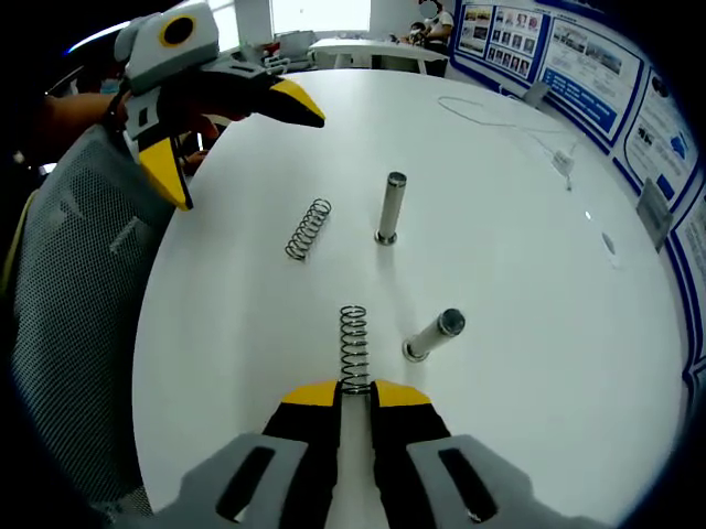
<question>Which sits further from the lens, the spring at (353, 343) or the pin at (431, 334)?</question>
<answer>The spring</answer>
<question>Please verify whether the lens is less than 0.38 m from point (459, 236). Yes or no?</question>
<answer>Yes</answer>
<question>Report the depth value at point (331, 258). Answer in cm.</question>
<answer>16.7 cm</answer>
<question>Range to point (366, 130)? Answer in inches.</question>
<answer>10.6 in</answer>
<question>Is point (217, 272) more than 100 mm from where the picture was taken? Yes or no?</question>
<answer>Yes</answer>
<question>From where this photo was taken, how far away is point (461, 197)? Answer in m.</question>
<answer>0.207 m</answer>
